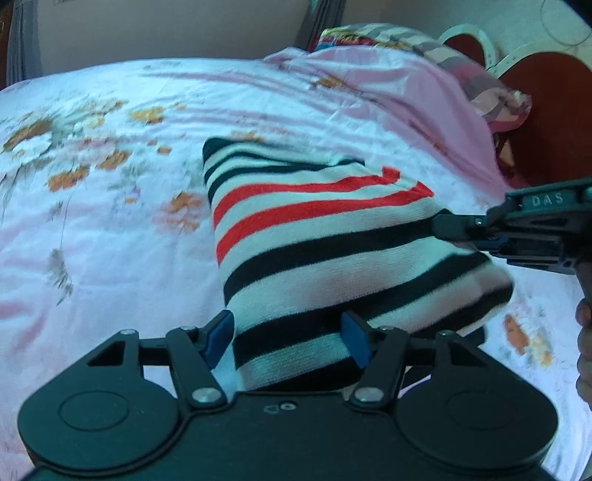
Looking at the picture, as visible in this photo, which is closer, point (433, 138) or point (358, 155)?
point (358, 155)

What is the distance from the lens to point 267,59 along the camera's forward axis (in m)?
0.865

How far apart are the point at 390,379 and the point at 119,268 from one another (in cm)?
22.6

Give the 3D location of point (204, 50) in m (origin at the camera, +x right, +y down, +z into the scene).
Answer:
(-0.505, -1.198, 1.265)

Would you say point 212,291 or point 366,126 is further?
point 366,126

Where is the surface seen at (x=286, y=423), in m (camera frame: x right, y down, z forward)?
(0.000, 0.037, 0.052)

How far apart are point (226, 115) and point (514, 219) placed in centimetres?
45.5

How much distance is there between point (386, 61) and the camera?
573 millimetres

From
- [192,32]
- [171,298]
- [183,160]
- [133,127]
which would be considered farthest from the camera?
[192,32]

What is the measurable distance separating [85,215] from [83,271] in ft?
0.244

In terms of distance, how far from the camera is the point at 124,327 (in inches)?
6.82

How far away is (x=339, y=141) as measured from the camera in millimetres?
455

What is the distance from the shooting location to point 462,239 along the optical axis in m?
0.172

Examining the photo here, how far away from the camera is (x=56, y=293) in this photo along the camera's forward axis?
0.171 m

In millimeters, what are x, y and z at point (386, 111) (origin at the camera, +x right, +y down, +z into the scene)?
(241, -345, 590)

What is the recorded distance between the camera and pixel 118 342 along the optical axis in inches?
3.24

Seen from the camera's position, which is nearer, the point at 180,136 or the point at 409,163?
the point at 180,136

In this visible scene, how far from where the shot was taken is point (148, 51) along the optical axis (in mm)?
1143

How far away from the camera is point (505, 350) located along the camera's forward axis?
238 millimetres

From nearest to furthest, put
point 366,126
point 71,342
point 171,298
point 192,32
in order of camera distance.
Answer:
point 71,342, point 171,298, point 366,126, point 192,32

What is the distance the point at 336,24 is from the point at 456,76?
3.811ft

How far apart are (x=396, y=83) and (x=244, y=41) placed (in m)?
1.259

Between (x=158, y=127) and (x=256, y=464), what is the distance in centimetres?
45.5
